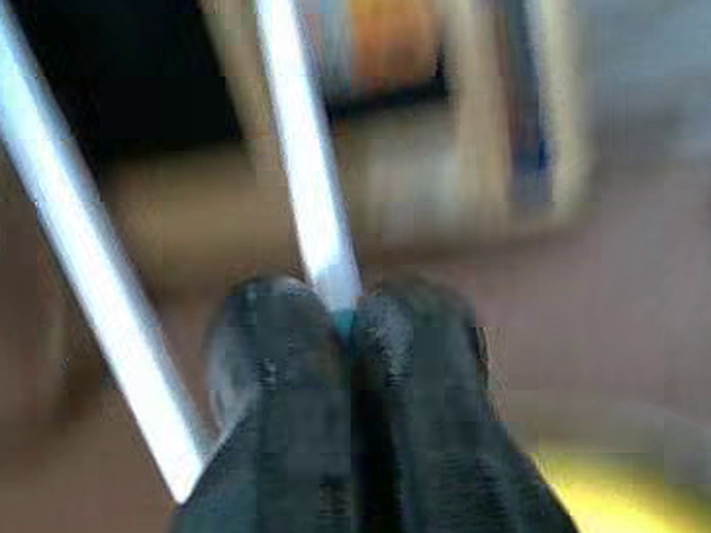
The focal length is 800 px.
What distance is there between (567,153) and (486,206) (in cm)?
4.0

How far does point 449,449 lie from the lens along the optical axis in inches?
2.59

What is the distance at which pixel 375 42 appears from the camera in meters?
0.310

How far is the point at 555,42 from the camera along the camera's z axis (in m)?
0.310

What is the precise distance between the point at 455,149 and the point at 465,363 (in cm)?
26.1

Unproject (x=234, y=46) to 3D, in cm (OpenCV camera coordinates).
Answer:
(-4.9, -8.8, 31.6)

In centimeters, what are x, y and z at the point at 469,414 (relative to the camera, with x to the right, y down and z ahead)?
(1.0, 1.3, 7.0)

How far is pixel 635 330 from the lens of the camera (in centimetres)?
28.5

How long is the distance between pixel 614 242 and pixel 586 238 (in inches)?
0.45

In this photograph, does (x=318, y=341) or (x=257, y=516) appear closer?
(x=257, y=516)

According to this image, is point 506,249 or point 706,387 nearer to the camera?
point 706,387

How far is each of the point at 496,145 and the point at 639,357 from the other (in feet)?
0.348

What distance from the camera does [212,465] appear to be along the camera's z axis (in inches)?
2.56

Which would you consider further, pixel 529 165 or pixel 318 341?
pixel 529 165

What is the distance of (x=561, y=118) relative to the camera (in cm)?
32.7

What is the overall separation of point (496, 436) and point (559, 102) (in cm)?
27.6

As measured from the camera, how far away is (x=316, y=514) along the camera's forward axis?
6.0 cm

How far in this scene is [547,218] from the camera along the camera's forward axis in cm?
35.6

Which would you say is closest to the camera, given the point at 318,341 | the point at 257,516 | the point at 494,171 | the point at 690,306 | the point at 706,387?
the point at 257,516

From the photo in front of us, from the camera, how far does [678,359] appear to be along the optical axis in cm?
26.8

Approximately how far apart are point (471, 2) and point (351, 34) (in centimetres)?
4.6

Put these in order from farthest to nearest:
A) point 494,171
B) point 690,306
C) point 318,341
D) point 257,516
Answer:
1. point 494,171
2. point 690,306
3. point 318,341
4. point 257,516

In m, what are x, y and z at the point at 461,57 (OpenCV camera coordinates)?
(0.040, -0.080, 0.311)
